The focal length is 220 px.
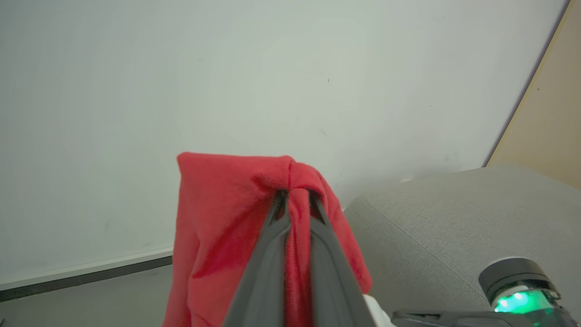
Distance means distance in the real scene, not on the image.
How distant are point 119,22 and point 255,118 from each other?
346mm

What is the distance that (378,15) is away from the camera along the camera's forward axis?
25.16 inches

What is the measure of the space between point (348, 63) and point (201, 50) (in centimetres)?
42.4

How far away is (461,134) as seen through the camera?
1.191m

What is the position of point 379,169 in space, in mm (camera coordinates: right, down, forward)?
(394, -18, 988)

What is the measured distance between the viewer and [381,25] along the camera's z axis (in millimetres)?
660

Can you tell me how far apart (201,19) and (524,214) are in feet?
3.075

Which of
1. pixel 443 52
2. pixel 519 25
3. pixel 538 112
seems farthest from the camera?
pixel 538 112

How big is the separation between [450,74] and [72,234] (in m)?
1.407

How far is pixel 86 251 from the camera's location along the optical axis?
1.885 ft

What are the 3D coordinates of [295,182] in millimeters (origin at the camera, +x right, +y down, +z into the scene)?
(2, 4, 91)

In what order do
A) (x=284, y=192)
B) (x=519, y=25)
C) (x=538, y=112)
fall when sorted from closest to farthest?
(x=284, y=192) < (x=519, y=25) < (x=538, y=112)

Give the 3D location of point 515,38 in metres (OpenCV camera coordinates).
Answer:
(1.089, -0.656, 1.000)

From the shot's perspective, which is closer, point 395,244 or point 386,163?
point 395,244

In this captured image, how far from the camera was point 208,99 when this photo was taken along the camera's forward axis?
1.788ft

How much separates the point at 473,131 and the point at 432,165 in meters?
0.341

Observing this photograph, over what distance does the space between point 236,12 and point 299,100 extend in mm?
268

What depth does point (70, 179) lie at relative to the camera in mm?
485

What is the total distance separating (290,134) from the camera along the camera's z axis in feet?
2.295

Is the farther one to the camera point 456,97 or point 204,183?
point 456,97

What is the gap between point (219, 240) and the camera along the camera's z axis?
0.102 metres

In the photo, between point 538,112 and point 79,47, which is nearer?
point 79,47

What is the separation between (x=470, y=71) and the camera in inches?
37.83
